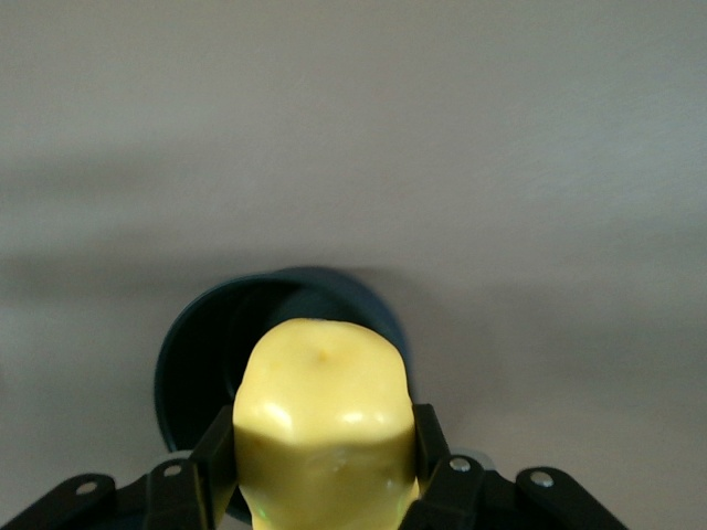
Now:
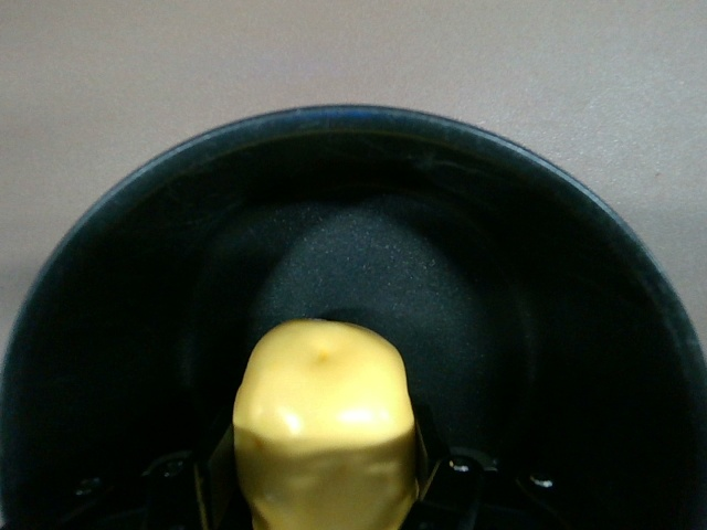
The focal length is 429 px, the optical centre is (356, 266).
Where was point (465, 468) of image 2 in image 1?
on the gripper
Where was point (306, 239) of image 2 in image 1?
[286, 297]
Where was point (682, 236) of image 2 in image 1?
[486, 304]
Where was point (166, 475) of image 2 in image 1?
on the gripper
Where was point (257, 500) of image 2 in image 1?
moved
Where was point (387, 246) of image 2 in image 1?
[326, 303]
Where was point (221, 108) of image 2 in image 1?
[245, 228]
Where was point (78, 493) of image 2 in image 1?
on the gripper
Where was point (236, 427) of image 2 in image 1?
on the gripper
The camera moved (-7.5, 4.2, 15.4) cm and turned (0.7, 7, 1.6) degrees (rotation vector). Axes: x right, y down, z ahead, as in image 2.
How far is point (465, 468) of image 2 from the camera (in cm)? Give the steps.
Same point in image 1: it moves with the camera, so can't triangulate
Depth by eye: about 11.0 cm
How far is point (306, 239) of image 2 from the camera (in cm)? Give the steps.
Same point in image 1: (286, 297)
Lens distortion: small
Without the rotation = (286, 297) rotated by (-0.7, -7, -1.6) degrees = (232, 306)
Parallax in x = 232 - 306 = -74 px
Pixels from centre = 232 - 356 = -124 px
Depth = (focal length * move right - pixels from centre * move ahead) / parallax = (429 * (-7.5) - (-124) * 15.4) / (-74) = (-3217.5 - (-1909.6)) / (-74) = -1307.9 / (-74) = 17.7 cm
